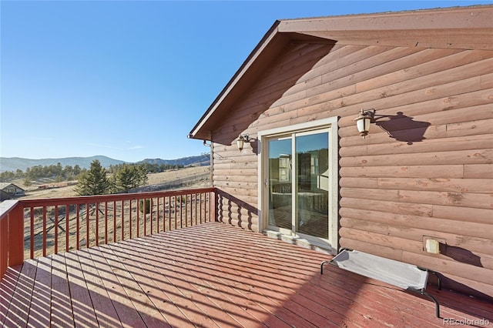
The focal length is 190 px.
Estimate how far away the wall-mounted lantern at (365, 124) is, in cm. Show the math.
Edges: (373, 108), (360, 135)
Physical size ≈ 39.5 cm
Size in pixels = √((373 − 360)² + (135 − 108)²) = 30 px
Depth = focal length × physical size ÷ size in pixels = 190 × 39.5 ÷ 30 = 250.2 cm
